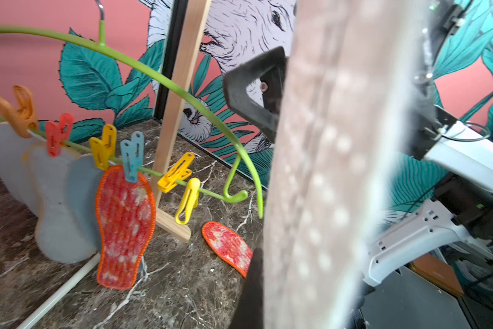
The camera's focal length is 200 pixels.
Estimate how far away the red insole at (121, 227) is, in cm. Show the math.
Actual size ~ 7.4 cm
Edges: (99, 227), (154, 227)
Apparent size = 154 - 99 = 55 px
Depth = focal length * actual size / apparent size = 200 * 7.4 / 55 = 26.9 cm
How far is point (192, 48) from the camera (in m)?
0.313
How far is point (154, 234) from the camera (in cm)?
45.1
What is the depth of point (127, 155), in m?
0.221
